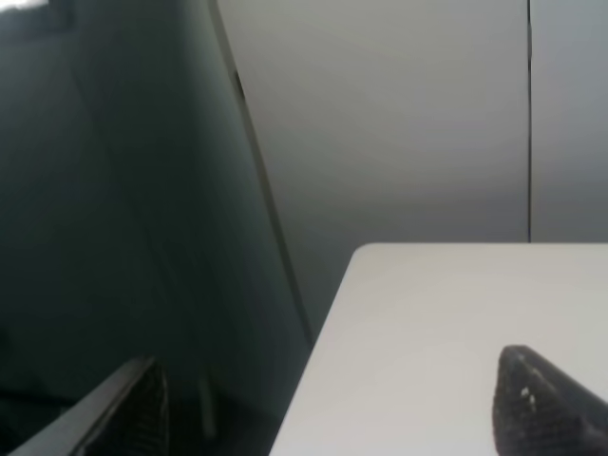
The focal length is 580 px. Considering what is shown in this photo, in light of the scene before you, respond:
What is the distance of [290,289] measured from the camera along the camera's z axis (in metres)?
1.149

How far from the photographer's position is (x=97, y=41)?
2.707 ft

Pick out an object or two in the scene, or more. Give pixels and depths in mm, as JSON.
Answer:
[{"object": "table", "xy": [427, 313], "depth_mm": 717}]

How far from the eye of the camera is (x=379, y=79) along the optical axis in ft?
2.832

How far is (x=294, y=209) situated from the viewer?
1.049 m

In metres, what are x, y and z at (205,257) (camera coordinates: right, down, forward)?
(-0.184, 0.061, 1.087)

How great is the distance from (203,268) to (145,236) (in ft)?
0.416

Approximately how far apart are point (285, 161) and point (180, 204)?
0.200m

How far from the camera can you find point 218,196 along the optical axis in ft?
3.371

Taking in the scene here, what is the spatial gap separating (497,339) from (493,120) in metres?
0.344

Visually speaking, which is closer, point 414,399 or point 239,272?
point 414,399

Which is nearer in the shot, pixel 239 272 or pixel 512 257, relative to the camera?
pixel 512 257

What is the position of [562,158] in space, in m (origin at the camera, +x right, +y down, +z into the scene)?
(0.379, -0.098, 0.851)

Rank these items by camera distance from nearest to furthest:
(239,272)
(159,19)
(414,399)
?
1. (414,399)
2. (159,19)
3. (239,272)

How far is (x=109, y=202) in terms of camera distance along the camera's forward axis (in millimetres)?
989

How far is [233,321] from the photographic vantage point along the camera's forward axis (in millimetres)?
1218

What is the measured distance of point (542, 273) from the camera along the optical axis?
0.736 m

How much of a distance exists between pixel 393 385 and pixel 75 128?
618 millimetres
